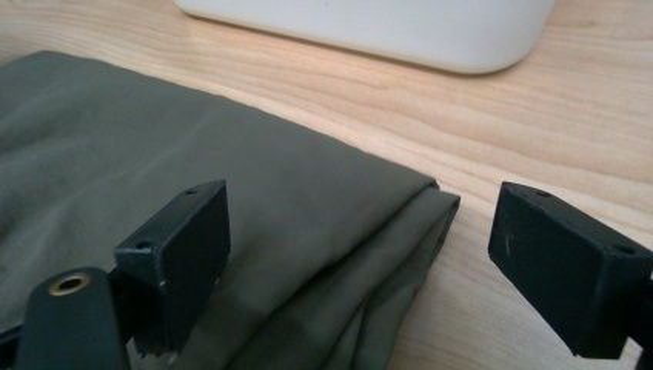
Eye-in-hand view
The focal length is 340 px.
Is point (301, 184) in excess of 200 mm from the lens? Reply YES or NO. NO.
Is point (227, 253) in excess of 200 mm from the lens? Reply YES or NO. NO.
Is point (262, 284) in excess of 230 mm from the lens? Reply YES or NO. NO.
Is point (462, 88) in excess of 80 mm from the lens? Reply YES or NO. YES.
